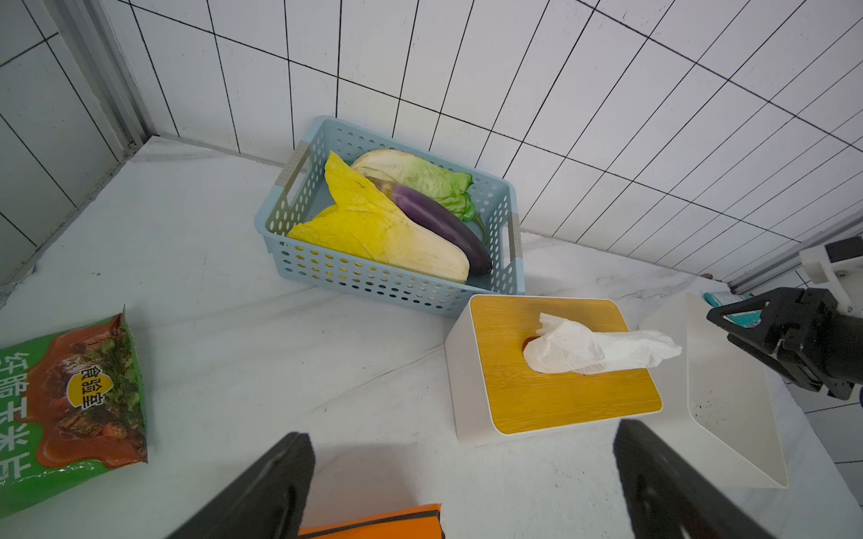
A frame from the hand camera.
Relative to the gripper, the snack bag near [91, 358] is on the left.
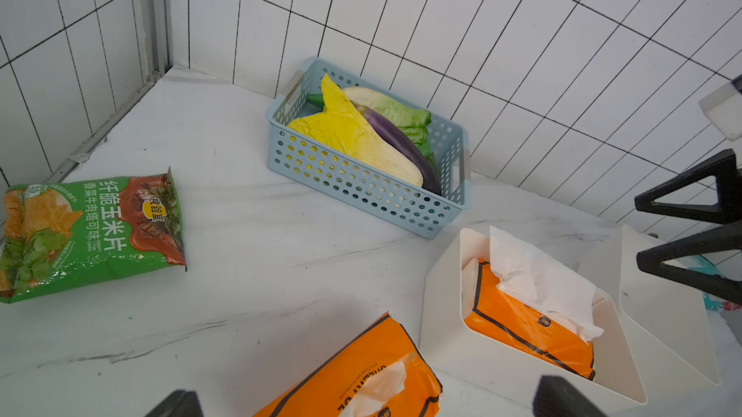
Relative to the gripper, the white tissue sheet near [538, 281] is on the right.
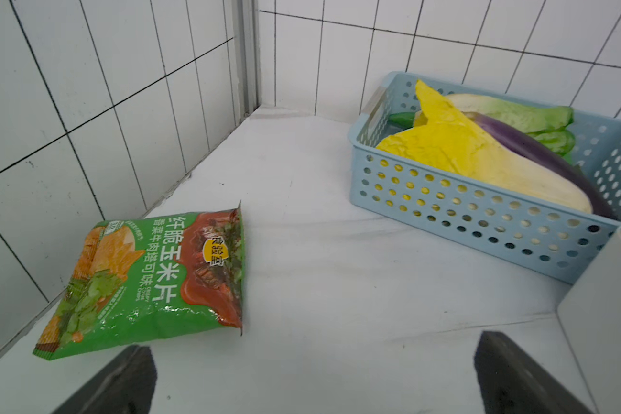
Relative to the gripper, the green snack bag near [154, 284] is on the left.
